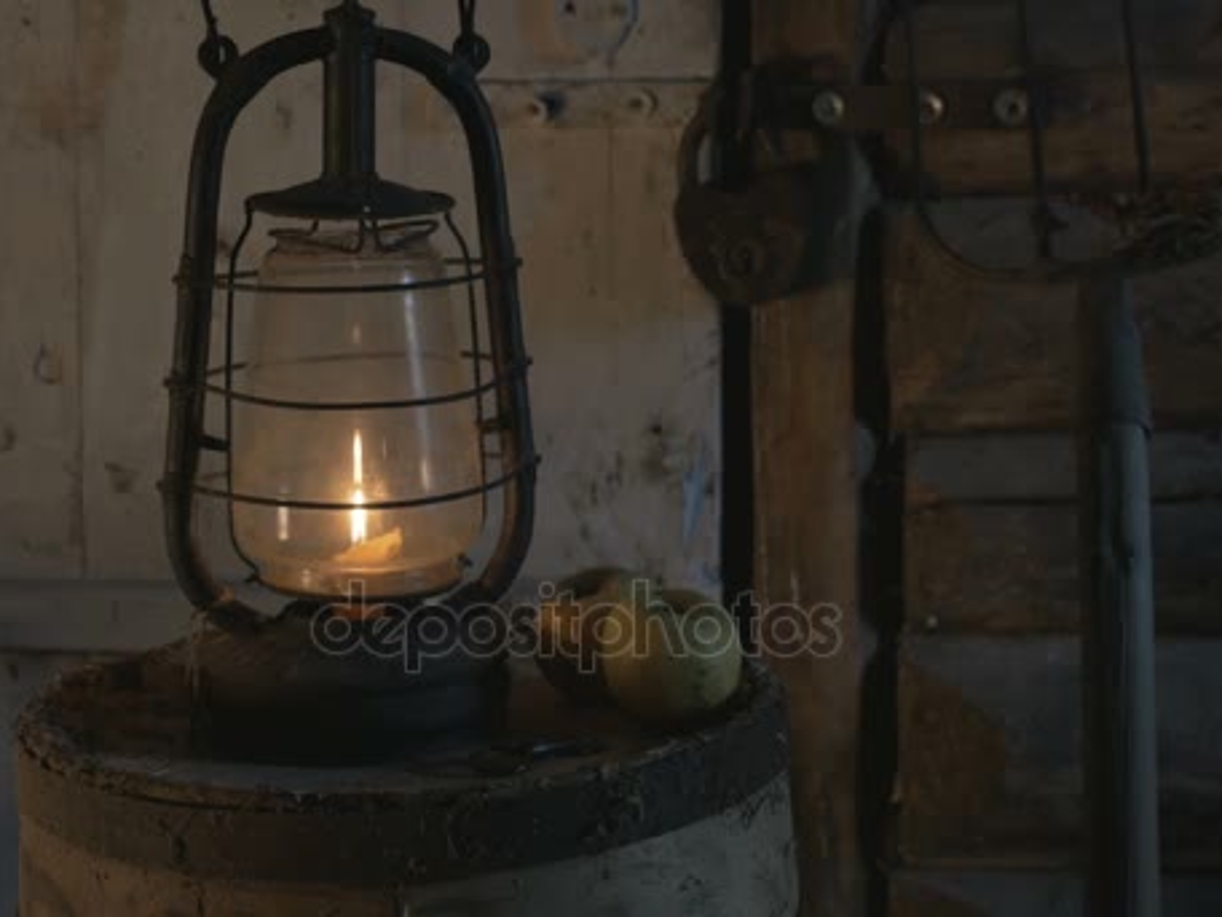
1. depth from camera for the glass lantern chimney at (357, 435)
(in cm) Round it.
About 119 cm.
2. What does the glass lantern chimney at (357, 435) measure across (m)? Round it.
About 0.11 m.
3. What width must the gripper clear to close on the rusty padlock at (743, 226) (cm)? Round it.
About 8 cm.
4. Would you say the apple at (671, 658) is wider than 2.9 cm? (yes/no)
Yes.
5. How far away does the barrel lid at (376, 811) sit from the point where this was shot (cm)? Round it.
About 108 cm.
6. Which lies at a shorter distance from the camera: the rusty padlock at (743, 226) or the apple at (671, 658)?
The apple.
